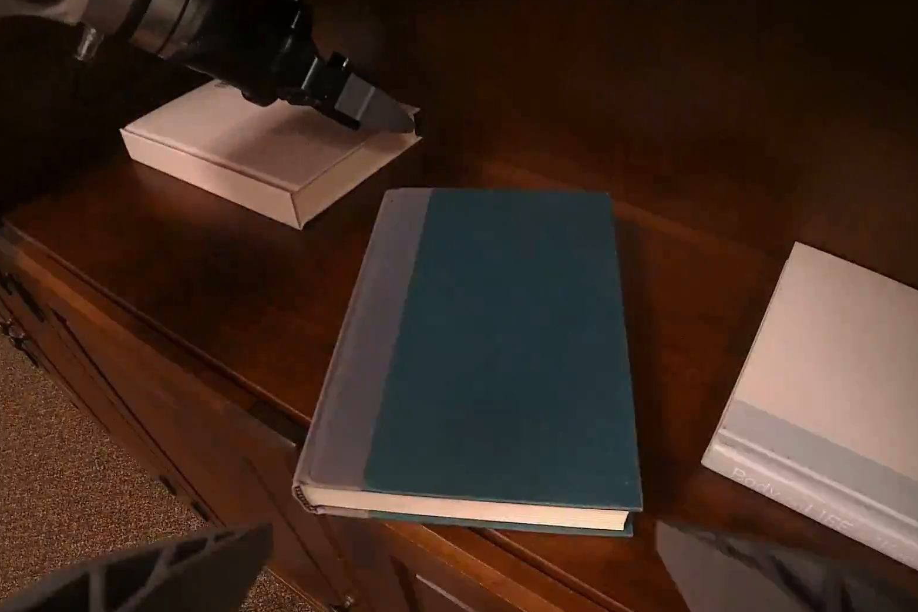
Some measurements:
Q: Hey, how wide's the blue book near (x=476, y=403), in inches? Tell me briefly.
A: Approximately 6.2 in.
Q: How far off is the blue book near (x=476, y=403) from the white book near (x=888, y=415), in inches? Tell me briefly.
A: Looks like 8.8 in.
